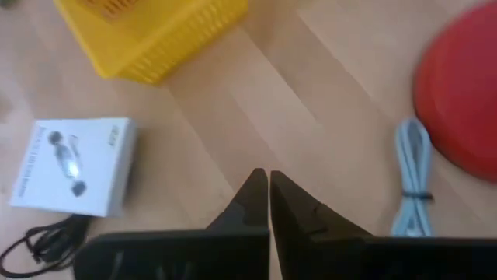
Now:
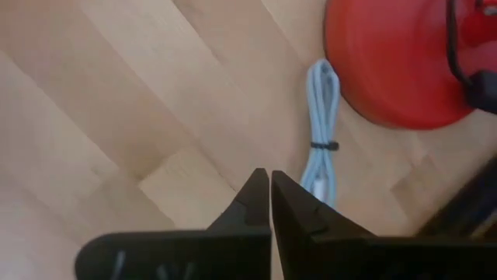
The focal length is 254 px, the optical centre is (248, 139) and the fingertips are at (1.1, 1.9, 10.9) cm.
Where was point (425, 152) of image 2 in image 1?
out of view
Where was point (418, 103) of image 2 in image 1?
out of view
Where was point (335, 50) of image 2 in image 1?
[425, 111]
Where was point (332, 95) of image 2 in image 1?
[423, 148]
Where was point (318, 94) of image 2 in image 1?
[406, 147]
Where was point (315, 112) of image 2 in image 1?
[404, 163]
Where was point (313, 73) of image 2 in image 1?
[400, 129]
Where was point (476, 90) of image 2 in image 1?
out of view
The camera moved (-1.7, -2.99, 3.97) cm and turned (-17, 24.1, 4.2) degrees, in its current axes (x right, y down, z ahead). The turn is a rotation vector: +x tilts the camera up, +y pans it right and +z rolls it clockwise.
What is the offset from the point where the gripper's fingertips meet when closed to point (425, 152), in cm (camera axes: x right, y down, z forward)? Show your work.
Same point in image 1: out of view, so can't triangulate
Depth by eye ≈ 21.5 cm
Right of the camera ≈ 15.2 cm
Down from the camera ≈ 1.1 cm
From the fingertips = (right, down, depth) − fingertips = (15.2, 1.1, 21.5) − (1.1, 1.9, 10.9) = (14.1, -0.8, 10.6) cm
Would closing now pinch that exact spot? no
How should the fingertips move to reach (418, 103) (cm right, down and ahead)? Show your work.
Same point in image 1: out of view, so can't triangulate
Depth by eye ≈ 17.7 cm
Right of the camera ≈ 12.0 cm
Down from the camera ≈ -2.5 cm
From the fingertips = (right, down, depth) − fingertips = (12.0, -2.5, 17.7) − (1.1, 1.9, 10.9) = (10.9, -4.4, 6.8) cm
Would closing now pinch that exact spot? no
